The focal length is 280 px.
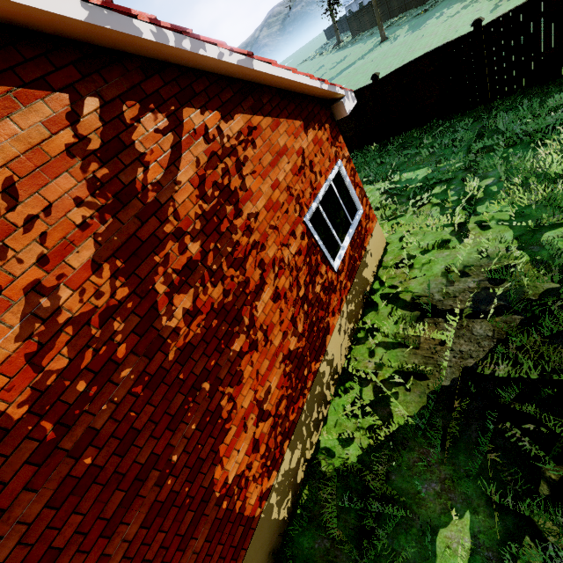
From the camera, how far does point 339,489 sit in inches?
178

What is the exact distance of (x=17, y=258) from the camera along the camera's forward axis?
7.42ft

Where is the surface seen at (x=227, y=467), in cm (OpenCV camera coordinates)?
(-72, 247, 373)

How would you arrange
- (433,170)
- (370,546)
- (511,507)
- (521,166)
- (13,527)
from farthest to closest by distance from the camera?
(433,170), (521,166), (370,546), (511,507), (13,527)

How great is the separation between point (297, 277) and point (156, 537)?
12.4 ft

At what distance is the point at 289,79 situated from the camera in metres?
4.42

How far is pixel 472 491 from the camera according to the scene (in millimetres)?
3719

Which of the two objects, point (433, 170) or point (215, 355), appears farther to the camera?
point (433, 170)

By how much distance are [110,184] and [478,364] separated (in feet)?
19.0

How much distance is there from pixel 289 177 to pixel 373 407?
4.35 m

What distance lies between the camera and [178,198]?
3.30 metres

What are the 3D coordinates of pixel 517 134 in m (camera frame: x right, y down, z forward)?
(6.71, -4.19, 8.00)

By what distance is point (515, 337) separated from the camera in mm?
4652

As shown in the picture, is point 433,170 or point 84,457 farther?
point 433,170

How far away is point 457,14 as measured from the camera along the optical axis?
65.3 ft

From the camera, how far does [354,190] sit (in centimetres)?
648

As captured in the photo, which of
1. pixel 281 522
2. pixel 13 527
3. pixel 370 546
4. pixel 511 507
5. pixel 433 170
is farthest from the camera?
pixel 433 170

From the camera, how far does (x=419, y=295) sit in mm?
6172

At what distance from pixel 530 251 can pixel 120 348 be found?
23.4 ft

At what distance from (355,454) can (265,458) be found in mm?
1552

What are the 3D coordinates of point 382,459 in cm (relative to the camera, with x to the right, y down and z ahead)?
(159, 281, 444)

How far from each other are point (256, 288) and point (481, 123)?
10.1 meters

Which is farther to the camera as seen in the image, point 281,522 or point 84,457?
point 281,522
